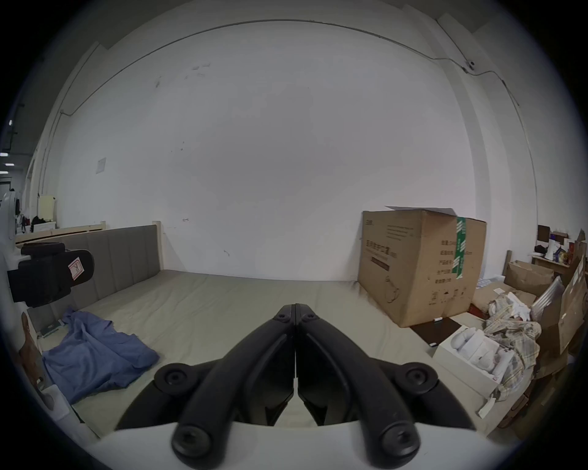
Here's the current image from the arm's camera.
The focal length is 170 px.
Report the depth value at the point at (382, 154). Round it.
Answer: 1.08 m
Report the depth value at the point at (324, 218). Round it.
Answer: 1.13 m
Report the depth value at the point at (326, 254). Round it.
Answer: 1.16 m
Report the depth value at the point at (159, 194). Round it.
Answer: 1.08 m
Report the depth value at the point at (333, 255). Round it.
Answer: 1.16 m
